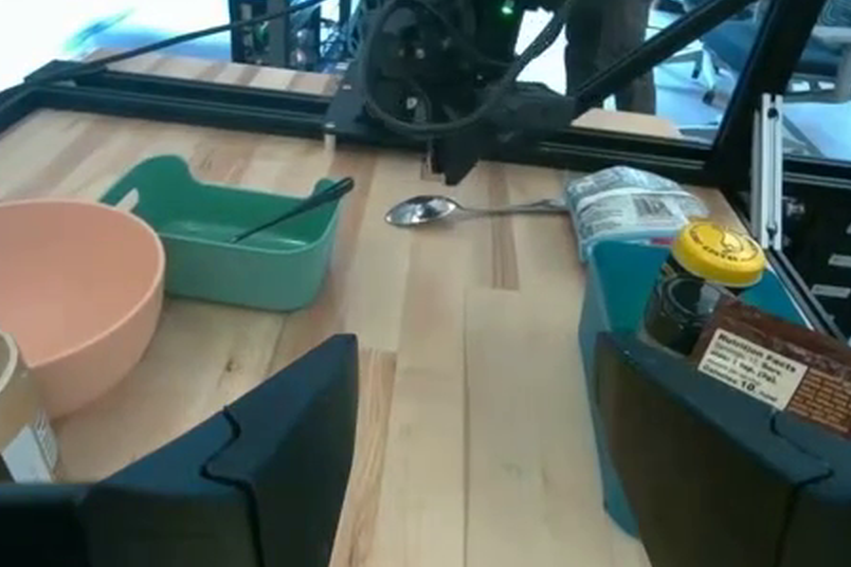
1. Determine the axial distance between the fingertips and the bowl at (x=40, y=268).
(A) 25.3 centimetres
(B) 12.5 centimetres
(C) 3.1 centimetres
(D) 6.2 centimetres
A
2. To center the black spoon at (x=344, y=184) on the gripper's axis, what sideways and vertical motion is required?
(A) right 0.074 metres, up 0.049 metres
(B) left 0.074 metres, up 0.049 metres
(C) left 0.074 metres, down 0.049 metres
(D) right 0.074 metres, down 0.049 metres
C
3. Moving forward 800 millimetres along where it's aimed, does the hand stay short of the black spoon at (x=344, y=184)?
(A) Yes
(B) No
B
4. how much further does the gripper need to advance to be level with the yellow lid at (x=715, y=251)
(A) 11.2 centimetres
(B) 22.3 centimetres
B
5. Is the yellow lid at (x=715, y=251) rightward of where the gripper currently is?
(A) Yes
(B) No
A
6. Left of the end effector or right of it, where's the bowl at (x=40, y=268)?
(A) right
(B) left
B
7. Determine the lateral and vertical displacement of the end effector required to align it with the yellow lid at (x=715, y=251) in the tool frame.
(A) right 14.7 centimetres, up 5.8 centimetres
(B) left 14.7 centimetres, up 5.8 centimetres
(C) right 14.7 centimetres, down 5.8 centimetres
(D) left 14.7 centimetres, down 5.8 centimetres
C
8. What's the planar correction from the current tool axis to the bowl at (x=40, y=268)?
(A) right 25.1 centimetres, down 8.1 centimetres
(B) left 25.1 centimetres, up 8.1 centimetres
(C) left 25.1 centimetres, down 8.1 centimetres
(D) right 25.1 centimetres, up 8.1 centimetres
C
